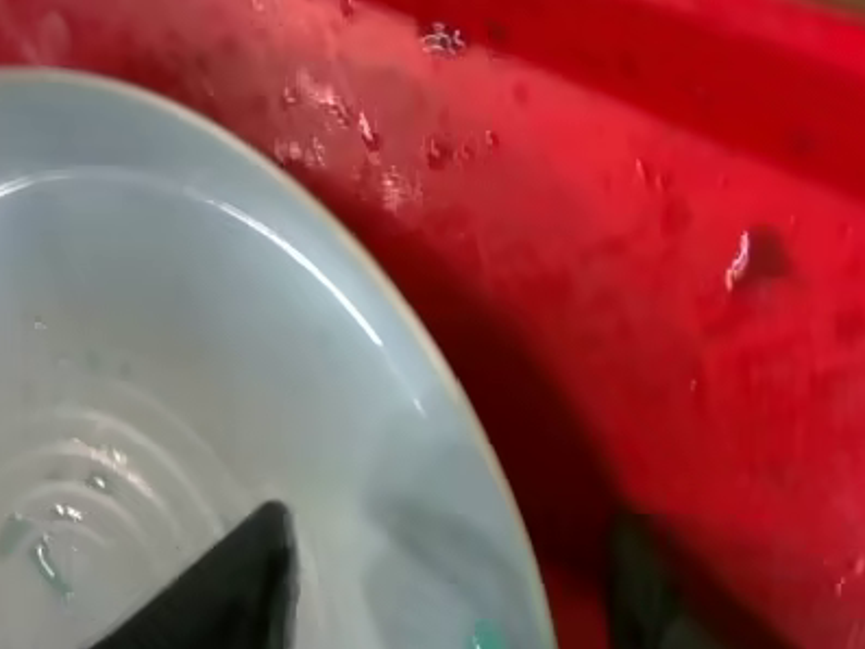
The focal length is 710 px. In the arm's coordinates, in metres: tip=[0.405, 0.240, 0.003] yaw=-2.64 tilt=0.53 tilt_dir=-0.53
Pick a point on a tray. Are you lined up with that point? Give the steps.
Tray: pixel (759, 236)
Going straight down, the gripper lands at: (459, 525)
Gap right in the image ~ 0.040 m
Gap up in the image ~ 0.041 m
Image right, in the arm's axes = (cos(yaw), sin(yaw)) = (cos(-2.64), sin(-2.64)) = (-0.877, -0.481)
Image up, in the arm's axes = (-sin(yaw), cos(yaw)) = (0.481, -0.877)
Move = gap right * image right + gap up * image up = 0.040 * (-0.877, -0.481) + 0.041 * (0.481, -0.877) = (-0.015, -0.055) m
Goal = tip + move = (0.405, 0.240) + (-0.015, -0.055) = (0.390, 0.185) m
Distance to move = sqrt((-0.015)**2 + (-0.055)**2) = 0.057 m
Lined up (within 0.02 m)? 0.057 >= 0.02, so no
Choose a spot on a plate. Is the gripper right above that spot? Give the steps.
Plate: pixel (92, 340)
Going straight down, the gripper lands at: (459, 525)
Gap right in the image ~ -0.068 m
Gap up in the image ~ 0.024 m
Image right, in the arm's axes = (cos(yaw), sin(yaw)) = (cos(-2.64), sin(-2.64)) = (-0.877, -0.481)
Image up, in the arm's axes = (-sin(yaw), cos(yaw)) = (0.481, -0.877)
Move = gap right * image right + gap up * image up = -0.068 * (-0.877, -0.481) + 0.024 * (0.481, -0.877) = (0.071, 0.012) m
Goal = tip + move = (0.405, 0.240) + (0.071, 0.012) = (0.476, 0.252) m
Distance to move = sqrt(0.071**2 + 0.012**2) = 0.072 m
Lined up (within 0.02 m)? 0.072 >= 0.02, so no
